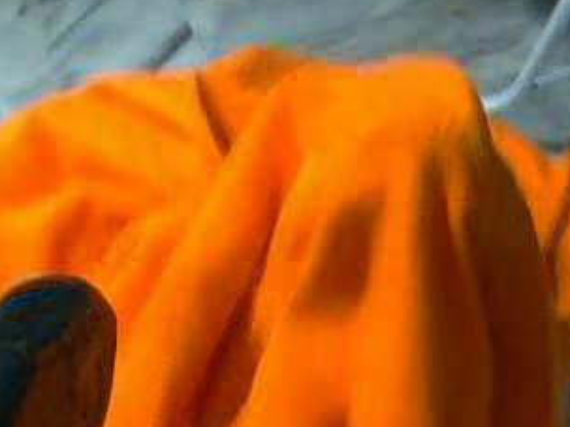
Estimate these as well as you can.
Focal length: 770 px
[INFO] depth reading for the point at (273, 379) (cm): 15.5
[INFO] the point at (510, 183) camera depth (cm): 17.0
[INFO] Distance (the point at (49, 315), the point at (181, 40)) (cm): 160.9
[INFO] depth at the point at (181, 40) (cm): 164.0
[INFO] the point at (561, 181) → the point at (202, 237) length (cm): 14.9
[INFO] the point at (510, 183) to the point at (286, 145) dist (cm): 5.6
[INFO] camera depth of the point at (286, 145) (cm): 19.3
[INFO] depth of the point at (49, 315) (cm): 8.6
